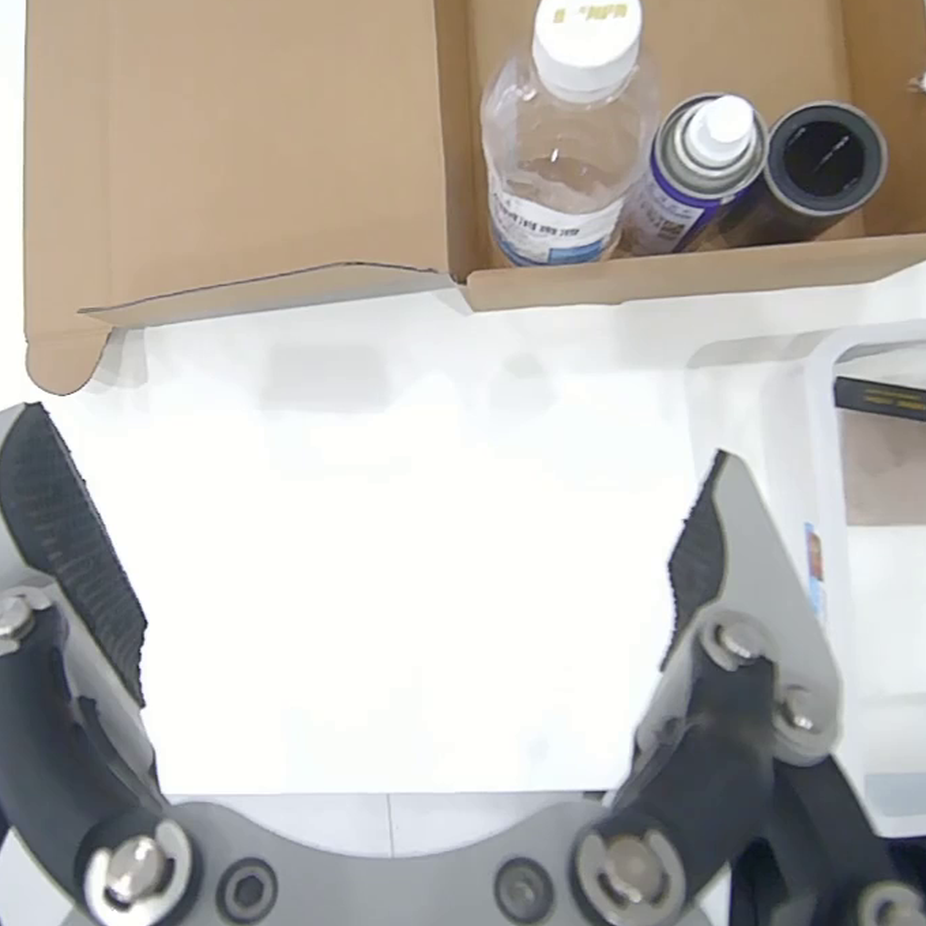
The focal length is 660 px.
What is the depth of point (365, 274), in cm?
29.5
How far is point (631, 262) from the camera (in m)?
0.29
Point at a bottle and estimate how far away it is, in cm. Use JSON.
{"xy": [567, 113], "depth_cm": 21.1}
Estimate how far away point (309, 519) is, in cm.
38.6
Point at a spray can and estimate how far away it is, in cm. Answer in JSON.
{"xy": [706, 158], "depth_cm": 24.8}
